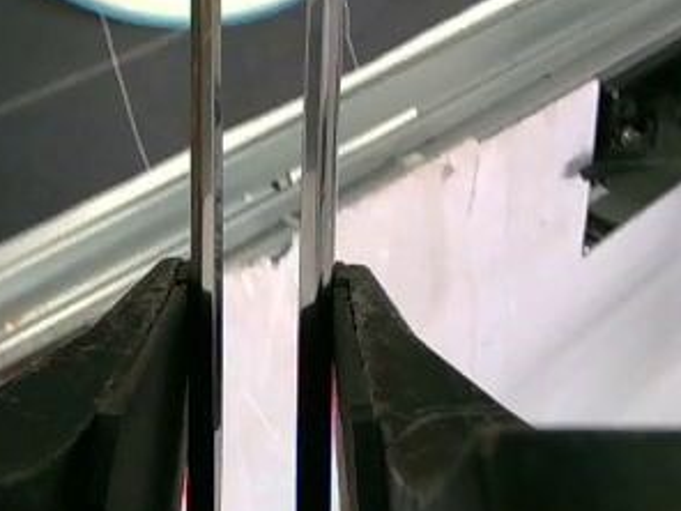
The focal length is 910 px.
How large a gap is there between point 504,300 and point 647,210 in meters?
0.136

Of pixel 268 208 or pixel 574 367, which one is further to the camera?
pixel 574 367

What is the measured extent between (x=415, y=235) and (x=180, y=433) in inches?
12.74

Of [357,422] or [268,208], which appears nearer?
[357,422]

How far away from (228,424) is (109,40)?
199 mm

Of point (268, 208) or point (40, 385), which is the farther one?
point (268, 208)

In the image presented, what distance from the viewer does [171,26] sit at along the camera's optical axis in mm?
304

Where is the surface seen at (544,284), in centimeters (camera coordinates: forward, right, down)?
(54.7, 12.1, 1.6)

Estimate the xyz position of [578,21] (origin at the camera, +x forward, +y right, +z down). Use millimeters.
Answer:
(459, 122, -120)

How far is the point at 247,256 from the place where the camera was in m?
0.380

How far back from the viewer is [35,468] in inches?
2.57

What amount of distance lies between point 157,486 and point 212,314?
0.116ft

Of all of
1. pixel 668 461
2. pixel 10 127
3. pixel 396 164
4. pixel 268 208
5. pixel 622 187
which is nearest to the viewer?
pixel 668 461

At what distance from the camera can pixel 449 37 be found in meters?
0.396

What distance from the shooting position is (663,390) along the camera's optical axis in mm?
744

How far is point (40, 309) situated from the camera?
12.84 inches

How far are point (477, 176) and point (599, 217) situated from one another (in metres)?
0.136

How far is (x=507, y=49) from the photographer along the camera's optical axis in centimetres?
43.0

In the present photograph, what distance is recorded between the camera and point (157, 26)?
300mm

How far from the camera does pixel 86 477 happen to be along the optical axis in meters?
0.074

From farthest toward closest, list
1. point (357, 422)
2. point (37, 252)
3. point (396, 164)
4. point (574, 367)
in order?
point (574, 367), point (396, 164), point (37, 252), point (357, 422)

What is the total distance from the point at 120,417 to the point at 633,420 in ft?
2.308

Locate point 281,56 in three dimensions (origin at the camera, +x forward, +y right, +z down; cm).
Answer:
(34.1, -2.3, -7.6)
